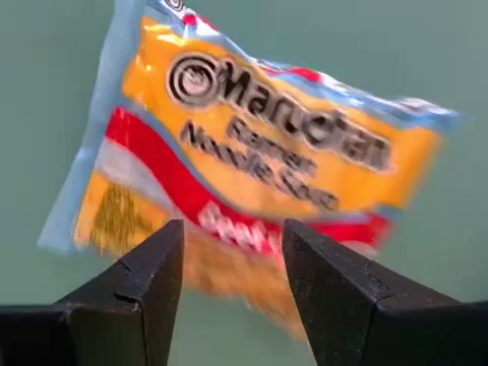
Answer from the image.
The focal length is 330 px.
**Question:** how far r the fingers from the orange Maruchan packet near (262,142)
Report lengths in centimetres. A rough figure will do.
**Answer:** 4 centimetres away.

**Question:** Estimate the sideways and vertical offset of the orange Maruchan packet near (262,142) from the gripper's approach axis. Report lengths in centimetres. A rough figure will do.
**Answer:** Go 1 centimetre to the right and 3 centimetres up.

